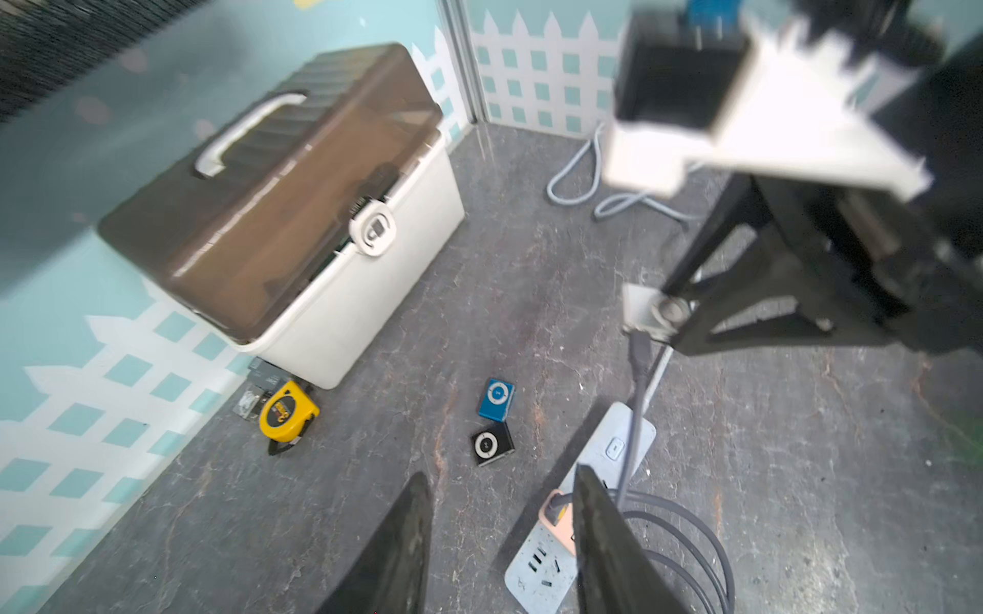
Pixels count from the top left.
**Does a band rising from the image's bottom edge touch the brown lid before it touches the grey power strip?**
no

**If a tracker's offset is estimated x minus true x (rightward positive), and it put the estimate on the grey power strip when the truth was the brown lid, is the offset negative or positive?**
positive

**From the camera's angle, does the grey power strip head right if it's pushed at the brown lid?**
no

